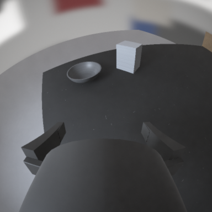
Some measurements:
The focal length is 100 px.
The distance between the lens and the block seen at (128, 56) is 10.6 in.
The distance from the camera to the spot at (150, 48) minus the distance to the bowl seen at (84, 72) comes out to 5.9 in.
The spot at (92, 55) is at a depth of 16.3 in.
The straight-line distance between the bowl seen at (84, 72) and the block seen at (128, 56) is 6.0 in.
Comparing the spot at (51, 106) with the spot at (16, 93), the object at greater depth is the spot at (16, 93).
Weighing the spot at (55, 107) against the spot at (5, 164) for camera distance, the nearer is the spot at (55, 107).
